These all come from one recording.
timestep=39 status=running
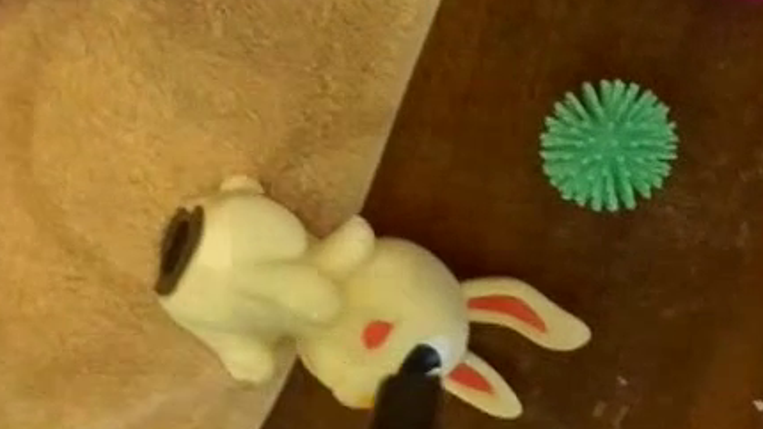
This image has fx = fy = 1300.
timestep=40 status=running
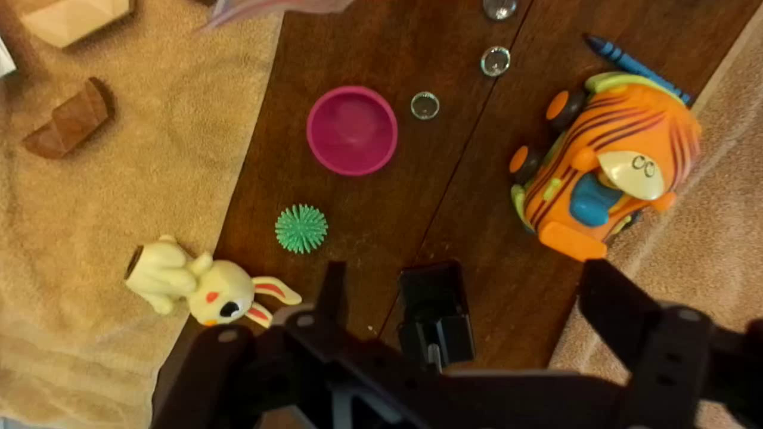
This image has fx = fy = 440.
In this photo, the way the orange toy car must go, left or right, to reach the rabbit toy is left.
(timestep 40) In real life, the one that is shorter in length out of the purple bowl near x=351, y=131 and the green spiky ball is the green spiky ball.
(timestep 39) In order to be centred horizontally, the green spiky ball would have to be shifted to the left.
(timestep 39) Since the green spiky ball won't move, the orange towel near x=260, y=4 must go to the right in the image to meet it.
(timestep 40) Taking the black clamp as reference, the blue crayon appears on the right side in the photo.
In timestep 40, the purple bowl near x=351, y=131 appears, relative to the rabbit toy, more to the right.
